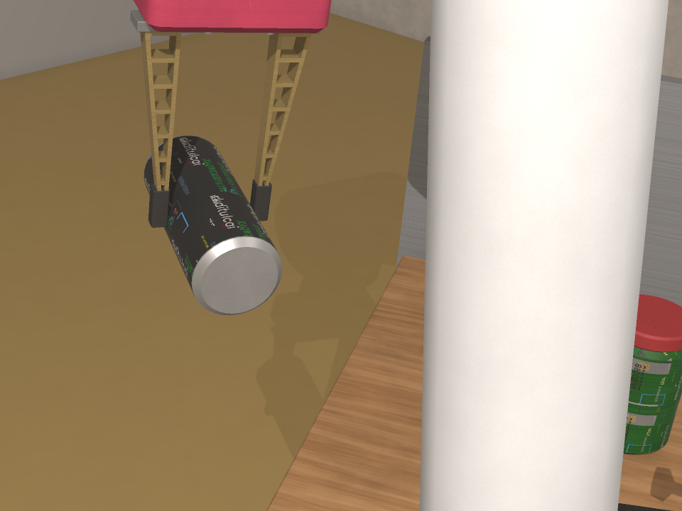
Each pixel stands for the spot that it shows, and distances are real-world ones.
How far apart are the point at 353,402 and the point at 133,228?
1.787 m

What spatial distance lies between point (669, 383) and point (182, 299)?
1615mm

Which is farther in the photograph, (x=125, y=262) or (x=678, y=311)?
(x=125, y=262)

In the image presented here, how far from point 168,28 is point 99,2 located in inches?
131.68

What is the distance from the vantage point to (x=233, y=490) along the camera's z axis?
1.847 meters

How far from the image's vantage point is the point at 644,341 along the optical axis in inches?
34.97

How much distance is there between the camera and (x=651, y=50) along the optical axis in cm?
35.4

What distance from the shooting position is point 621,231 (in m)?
0.369

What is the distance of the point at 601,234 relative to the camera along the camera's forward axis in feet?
1.197

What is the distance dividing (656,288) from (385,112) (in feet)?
7.920

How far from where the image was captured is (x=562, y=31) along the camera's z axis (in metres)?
0.337

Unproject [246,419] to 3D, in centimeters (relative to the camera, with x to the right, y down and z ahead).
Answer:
(-18.1, 31.4, 202.6)

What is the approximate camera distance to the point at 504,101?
13.77 inches

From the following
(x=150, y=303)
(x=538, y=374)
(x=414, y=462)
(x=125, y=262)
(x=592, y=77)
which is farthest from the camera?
(x=125, y=262)

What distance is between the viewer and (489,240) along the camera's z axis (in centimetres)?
36.8

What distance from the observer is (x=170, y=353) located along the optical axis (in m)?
2.198

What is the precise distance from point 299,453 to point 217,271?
1.182 ft

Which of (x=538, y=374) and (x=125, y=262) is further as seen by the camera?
(x=125, y=262)

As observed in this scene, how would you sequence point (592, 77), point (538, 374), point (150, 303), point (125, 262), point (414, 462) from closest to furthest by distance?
1. point (592, 77)
2. point (538, 374)
3. point (414, 462)
4. point (150, 303)
5. point (125, 262)

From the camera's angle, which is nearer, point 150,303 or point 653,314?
point 653,314

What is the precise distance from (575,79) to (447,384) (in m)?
0.126

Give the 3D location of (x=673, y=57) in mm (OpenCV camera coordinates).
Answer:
(1138, -681, 3639)

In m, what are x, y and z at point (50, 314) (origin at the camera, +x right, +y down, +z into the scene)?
(-0.626, 0.128, 2.290)
